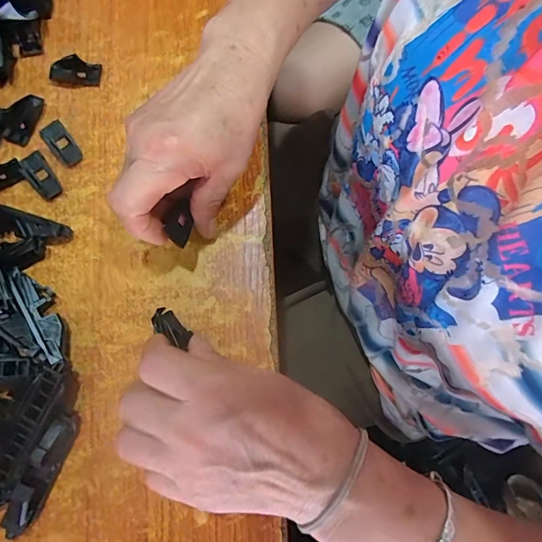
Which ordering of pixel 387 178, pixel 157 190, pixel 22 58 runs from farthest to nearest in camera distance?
1. pixel 22 58
2. pixel 387 178
3. pixel 157 190

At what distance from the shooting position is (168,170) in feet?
0.769

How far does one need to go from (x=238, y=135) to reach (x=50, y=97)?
194 millimetres

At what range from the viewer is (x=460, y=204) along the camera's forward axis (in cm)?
21.8

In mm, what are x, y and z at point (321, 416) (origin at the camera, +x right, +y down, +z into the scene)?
(27, 79, 223)

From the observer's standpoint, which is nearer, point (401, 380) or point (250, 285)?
point (250, 285)

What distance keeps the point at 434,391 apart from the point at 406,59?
0.972ft

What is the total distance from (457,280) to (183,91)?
0.192 m

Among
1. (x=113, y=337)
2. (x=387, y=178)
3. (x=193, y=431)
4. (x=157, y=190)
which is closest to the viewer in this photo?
(x=193, y=431)

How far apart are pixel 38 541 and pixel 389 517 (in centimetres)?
22.5

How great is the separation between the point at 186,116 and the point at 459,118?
14.8 centimetres

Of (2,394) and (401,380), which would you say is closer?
(2,394)

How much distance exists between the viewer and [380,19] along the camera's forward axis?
0.265m

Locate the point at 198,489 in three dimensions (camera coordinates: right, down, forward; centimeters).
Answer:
(-3.7, 11.3, 21.3)

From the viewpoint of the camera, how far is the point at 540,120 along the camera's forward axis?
17.6 cm

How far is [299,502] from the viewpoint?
21.3 centimetres

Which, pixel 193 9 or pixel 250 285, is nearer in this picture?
pixel 250 285

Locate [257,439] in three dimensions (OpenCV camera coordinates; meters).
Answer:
(-0.007, 0.085, 0.208)

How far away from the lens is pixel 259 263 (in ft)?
0.988

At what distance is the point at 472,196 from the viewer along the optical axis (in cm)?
21.2

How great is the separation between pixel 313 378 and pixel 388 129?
0.258 metres

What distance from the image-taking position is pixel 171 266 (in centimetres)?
30.5

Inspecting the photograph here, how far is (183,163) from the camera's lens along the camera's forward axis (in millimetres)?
235
